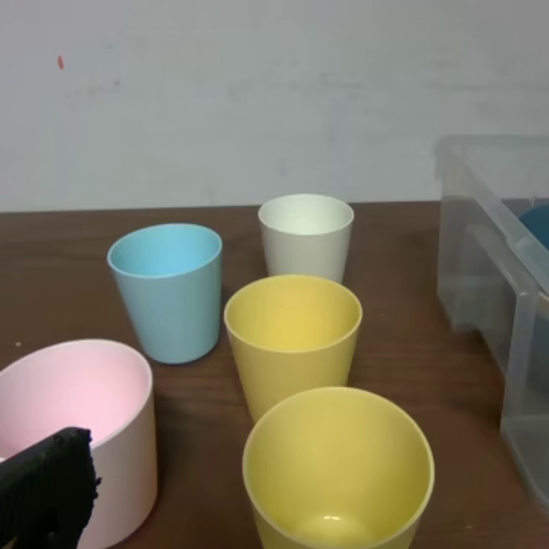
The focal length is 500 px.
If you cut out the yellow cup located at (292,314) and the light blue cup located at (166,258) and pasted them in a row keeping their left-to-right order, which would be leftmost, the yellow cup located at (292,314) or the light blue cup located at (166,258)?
The light blue cup
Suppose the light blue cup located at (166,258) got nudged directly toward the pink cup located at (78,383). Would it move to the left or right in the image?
Left
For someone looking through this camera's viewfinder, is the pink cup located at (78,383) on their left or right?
Left
